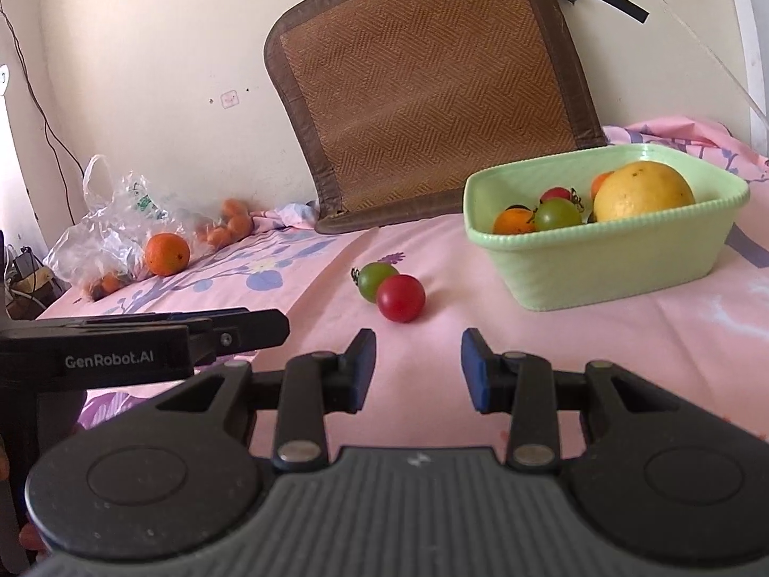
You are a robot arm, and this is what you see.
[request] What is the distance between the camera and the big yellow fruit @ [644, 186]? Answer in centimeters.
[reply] 18
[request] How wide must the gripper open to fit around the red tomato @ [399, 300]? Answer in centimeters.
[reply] 3
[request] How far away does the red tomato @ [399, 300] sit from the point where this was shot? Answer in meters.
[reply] 0.23
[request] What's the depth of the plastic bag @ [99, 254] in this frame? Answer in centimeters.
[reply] 51
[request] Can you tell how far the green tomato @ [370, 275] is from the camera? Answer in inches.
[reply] 10
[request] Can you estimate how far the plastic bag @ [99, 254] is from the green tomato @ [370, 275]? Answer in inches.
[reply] 22
